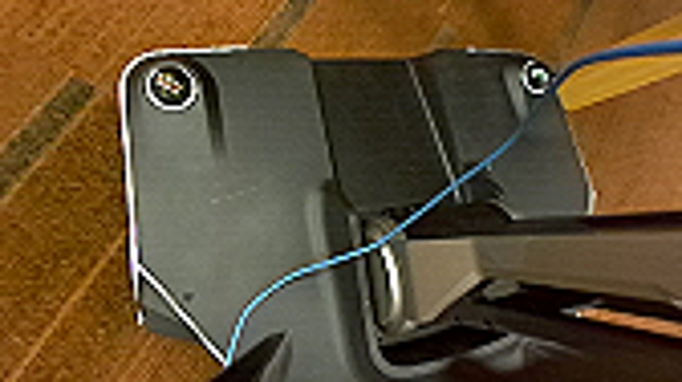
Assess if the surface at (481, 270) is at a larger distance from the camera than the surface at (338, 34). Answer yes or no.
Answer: no
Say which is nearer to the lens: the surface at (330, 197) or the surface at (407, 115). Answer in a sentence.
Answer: That's the surface at (330, 197).
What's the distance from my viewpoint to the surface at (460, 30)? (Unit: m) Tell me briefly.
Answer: 1.002 m.
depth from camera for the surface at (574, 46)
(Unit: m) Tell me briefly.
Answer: About 1.159 m.
